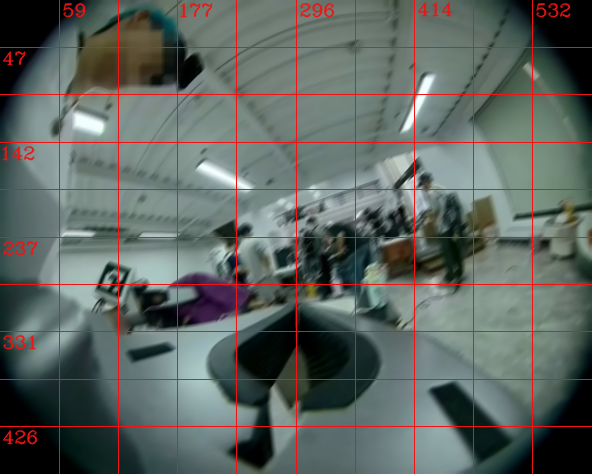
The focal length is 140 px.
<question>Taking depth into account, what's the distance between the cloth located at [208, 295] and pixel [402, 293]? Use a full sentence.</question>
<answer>In the real scene, the cloth located at [208, 295] and pixel [402, 293] are separated by 2.54 meters, point to point.</answer>
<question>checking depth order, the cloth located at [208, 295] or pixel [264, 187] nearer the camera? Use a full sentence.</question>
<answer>In the depth comparison of the cloth located at [208, 295] and pixel [264, 187], the closer one is the cloth located at [208, 295].</answer>
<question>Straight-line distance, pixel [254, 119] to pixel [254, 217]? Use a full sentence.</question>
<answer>In the real scene, pixel [254, 119] and pixel [254, 217] are separated by 2.82 meters, point to point.</answer>
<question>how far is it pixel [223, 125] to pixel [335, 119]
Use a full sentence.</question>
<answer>A string stretched from pixel [223, 125] to pixel [335, 119] would measure 1.62 meters.</answer>
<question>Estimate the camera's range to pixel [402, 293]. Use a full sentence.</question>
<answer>Pixel [402, 293] is at a depth of 1.80 meters.</answer>
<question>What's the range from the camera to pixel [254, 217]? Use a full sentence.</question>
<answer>The camera sees pixel [254, 217] at a depth of 3.90 meters.</answer>
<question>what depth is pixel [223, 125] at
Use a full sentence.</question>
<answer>The camera's distance to pixel [223, 125] comes out to 1.36 meters.</answer>
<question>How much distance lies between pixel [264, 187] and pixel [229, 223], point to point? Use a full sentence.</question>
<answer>The 3D distance between pixel [264, 187] and pixel [229, 223] comes to 1.94 meters.</answer>
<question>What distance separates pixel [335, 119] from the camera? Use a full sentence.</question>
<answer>From the viewpoint of this photo, pixel [335, 119] is 1.76 meters away.</answer>
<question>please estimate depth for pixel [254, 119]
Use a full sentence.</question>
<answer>The z-distance from the camera to pixel [254, 119] is 1.29 meters.</answer>
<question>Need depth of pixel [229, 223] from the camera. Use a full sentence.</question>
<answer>Pixel [229, 223] lies at roughly 4.39 meters from the camera.</answer>
